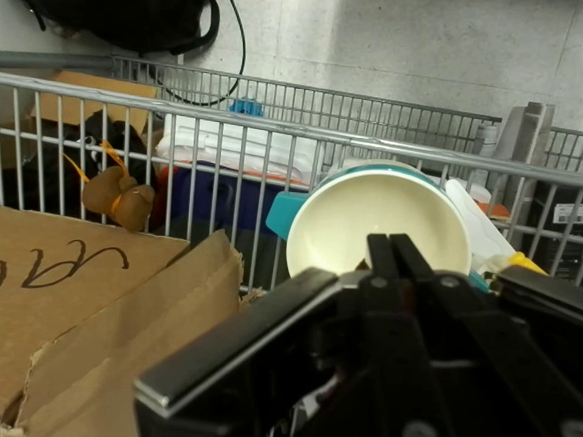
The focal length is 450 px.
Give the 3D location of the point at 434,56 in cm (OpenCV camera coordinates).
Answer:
(31.9, -36.3, 98.0)

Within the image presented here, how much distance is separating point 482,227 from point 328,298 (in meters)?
0.261

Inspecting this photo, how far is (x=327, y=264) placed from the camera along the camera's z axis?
1.097ft

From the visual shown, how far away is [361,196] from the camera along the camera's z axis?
31.6 centimetres

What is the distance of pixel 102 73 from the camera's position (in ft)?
3.267

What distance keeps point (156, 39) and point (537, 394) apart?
1018mm

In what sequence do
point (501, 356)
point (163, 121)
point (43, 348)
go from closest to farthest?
point (501, 356) → point (43, 348) → point (163, 121)

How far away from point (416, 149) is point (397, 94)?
2.388ft

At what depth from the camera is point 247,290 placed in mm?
405

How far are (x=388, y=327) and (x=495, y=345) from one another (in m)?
0.022

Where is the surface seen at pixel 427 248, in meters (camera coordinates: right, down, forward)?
(0.098, 0.022, 0.315)

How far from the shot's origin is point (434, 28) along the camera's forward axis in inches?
37.96

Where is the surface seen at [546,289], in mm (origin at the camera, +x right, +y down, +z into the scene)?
(70, 19, 118)

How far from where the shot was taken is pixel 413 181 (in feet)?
0.927

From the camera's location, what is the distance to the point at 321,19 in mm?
1010

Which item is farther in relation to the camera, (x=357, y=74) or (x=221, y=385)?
(x=357, y=74)

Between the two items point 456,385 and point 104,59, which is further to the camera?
point 104,59

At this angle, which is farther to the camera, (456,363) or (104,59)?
(104,59)

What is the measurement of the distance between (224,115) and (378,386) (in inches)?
12.34

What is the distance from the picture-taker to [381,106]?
3.008 ft

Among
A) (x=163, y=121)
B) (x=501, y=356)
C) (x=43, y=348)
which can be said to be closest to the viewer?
(x=501, y=356)

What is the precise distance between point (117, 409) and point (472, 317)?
0.226 metres

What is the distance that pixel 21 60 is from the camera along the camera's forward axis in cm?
77.0
